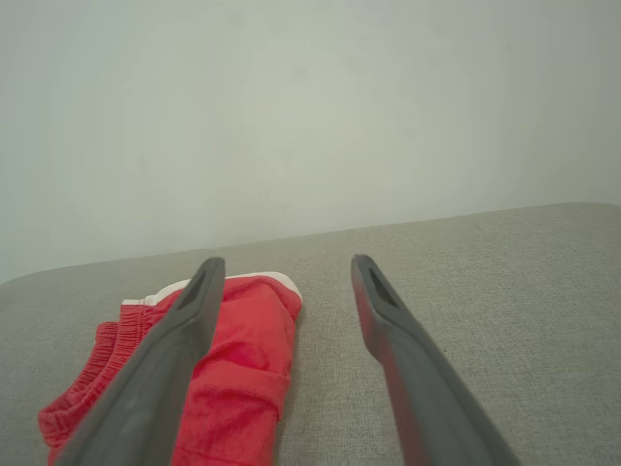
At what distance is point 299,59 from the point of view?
540mm

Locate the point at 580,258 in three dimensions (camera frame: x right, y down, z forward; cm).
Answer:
(26.1, 2.4, 30.4)

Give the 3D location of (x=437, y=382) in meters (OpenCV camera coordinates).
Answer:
(0.027, 0.031, 0.064)

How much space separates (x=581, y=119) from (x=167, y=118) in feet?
2.33

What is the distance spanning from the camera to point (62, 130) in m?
0.63

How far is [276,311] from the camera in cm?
23.4

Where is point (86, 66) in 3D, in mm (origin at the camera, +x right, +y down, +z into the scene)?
(-415, -309, 580)

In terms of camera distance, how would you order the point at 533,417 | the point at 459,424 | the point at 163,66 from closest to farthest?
the point at 459,424 → the point at 533,417 → the point at 163,66

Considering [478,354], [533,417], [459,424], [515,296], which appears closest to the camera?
[459,424]

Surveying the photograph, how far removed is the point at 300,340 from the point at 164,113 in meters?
0.53

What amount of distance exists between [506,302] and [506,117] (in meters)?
0.40

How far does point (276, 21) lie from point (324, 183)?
0.27 m

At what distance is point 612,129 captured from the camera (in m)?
0.52

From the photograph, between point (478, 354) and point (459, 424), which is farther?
point (478, 354)

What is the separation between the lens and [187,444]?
6.31 inches

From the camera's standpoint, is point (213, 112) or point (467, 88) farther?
point (213, 112)

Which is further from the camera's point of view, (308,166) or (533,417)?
(308,166)

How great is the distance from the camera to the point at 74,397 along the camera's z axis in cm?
19.5

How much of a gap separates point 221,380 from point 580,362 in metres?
0.23

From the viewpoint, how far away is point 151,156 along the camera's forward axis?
0.63 meters

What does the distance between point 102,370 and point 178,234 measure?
49.8 centimetres

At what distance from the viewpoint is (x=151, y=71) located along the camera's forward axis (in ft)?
1.88

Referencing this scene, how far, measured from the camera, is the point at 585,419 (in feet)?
0.56
